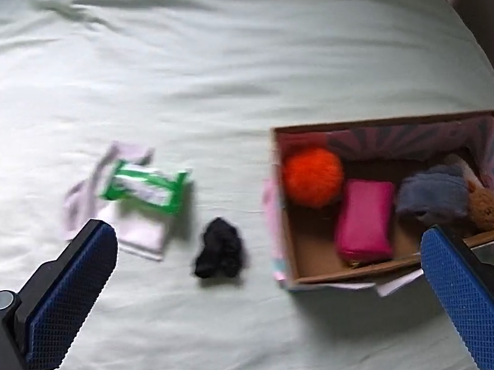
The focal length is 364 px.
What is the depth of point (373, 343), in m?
0.34
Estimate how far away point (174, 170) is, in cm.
45.2
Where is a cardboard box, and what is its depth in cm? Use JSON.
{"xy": [388, 275], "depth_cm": 31.7}
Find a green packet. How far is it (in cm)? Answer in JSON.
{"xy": [144, 189], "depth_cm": 39.3}
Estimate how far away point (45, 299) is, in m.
0.07
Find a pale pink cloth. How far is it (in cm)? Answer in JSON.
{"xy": [94, 191], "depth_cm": 42.2}
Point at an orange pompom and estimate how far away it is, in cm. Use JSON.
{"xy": [313, 177], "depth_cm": 37.6}
